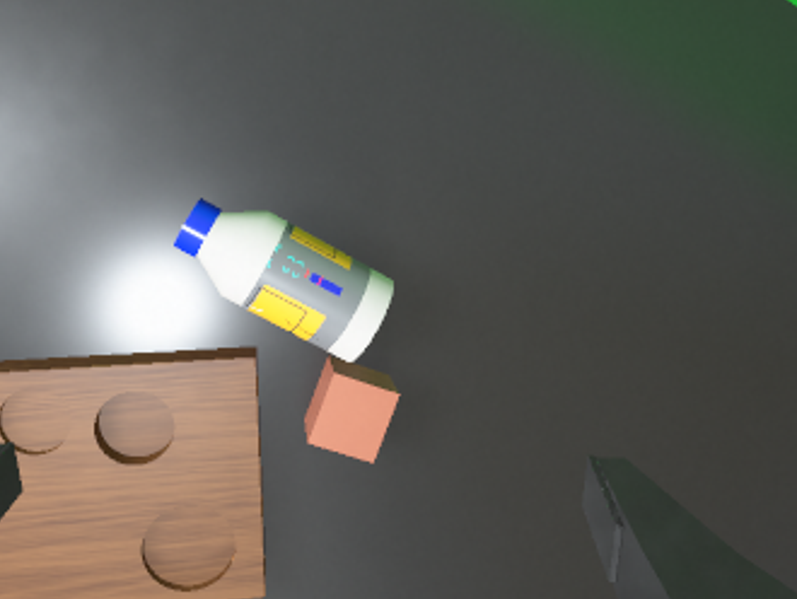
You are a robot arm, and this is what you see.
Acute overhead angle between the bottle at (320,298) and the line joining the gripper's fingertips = 30°
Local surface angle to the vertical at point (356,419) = 90°
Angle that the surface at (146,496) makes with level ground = 0°
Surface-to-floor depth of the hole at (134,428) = 12 mm
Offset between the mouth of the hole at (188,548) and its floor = 6 mm
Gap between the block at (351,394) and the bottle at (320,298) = 7 mm
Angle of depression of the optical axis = 75°
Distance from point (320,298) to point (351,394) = 63 mm
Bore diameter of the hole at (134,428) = 43 mm
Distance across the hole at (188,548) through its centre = 53 mm
